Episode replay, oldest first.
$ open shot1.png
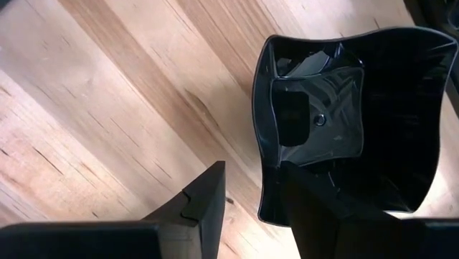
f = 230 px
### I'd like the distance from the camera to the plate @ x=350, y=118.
12.6 cm from the camera.

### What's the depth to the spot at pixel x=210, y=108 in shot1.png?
Close to 12.7 cm.

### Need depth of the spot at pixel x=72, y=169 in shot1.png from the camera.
Roughly 12.9 cm from the viewpoint.

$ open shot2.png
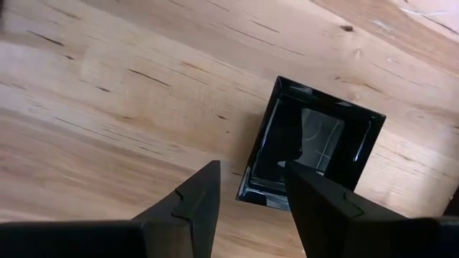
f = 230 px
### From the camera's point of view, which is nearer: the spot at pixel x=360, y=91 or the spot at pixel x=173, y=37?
Closer: the spot at pixel x=173, y=37

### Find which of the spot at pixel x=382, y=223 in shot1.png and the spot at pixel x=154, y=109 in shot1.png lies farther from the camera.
The spot at pixel x=154, y=109 in shot1.png is the more distant one.

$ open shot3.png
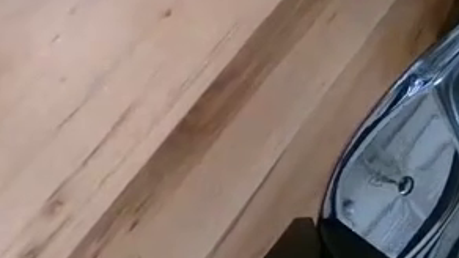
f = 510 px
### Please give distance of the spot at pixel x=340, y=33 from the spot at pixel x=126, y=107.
That's roughly 10.5 cm.

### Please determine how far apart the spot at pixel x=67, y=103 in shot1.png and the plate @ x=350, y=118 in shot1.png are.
I get 14.9 cm.

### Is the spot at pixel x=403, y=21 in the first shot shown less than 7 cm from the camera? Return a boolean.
False

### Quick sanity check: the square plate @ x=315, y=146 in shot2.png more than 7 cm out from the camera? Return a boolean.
True

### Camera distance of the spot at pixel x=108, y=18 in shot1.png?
The spot at pixel x=108, y=18 in shot1.png sits about 10.9 cm away.

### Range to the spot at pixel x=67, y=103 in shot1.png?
11.8 cm, roughly.

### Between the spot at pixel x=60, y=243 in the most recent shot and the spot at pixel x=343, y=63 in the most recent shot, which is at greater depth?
the spot at pixel x=343, y=63 in the most recent shot

